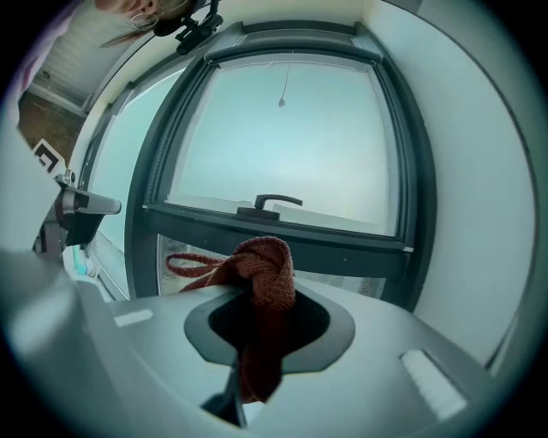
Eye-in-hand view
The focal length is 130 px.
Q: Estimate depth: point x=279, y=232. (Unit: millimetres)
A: 283 millimeters
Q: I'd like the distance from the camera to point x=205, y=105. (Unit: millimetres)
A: 430 millimeters
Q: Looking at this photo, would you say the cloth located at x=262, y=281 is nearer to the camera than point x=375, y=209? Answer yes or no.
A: yes
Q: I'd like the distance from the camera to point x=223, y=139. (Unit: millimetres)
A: 403 millimeters
